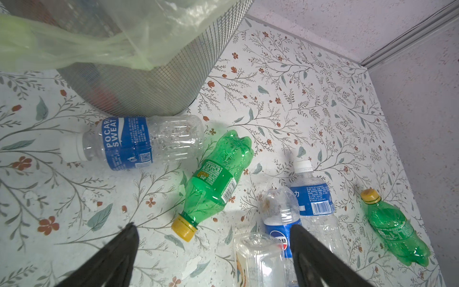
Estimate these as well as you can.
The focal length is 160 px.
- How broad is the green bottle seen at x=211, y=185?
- 5.8 cm
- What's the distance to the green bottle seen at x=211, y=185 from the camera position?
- 20.4 cm
